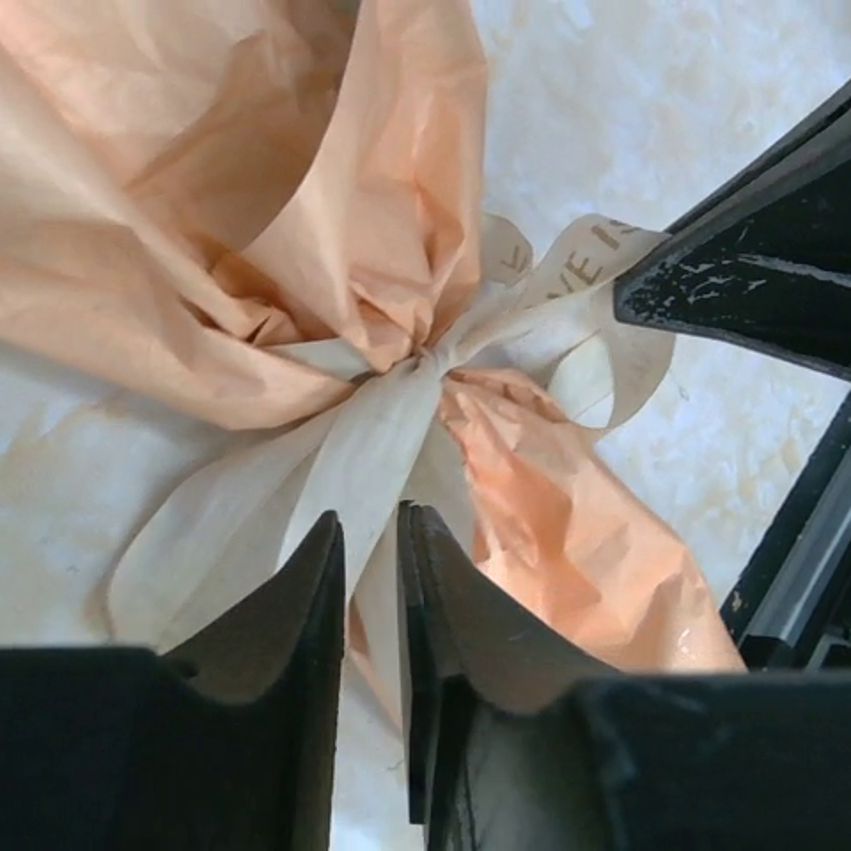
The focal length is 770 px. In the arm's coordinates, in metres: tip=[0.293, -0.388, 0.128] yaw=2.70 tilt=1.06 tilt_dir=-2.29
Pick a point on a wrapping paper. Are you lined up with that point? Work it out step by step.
Wrapping paper: at (155, 181)
Going straight down, the gripper lands at: (226, 523)
Offset right in the image ≈ -0.036 m
Offset up in the image ≈ 0.087 m
Image right, in the arm's axes = (cos(yaw), sin(yaw)) = (cos(2.70), sin(2.70)) = (-0.904, 0.427)
Image up, in the arm's axes = (-sin(yaw), cos(yaw)) = (-0.427, -0.904)
Move = offset right × image right + offset up × image up = -0.036 × (-0.904, 0.427) + 0.087 × (-0.427, -0.904) = (-0.005, -0.094) m
Goal = tip + move = (0.293, -0.388) + (-0.005, -0.094) = (0.288, -0.482) m
Length of the move = √((-0.005)² + (-0.094)²) = 0.094 m
Lined up (within 0.02 m)? 0.094 ≥ 0.02, so no
